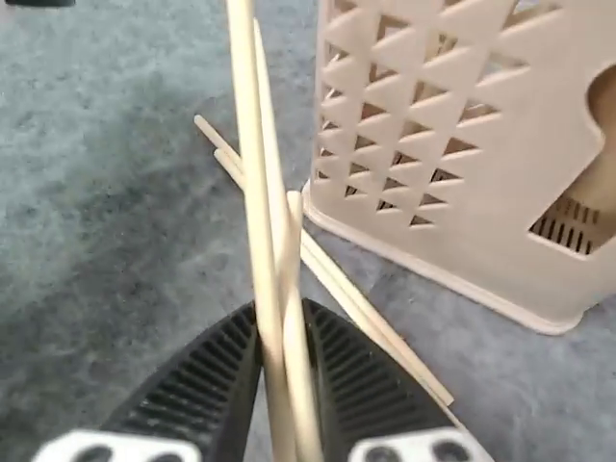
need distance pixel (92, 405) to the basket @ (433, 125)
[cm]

16.6 centimeters

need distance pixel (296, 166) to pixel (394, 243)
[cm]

6.8 centimeters

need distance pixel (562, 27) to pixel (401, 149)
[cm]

6.7 centimeters

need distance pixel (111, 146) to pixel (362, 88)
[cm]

15.4 centimeters

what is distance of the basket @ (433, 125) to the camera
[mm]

Close to 147 millimeters.

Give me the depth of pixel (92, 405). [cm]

Somewhere near 17.3 centimeters.

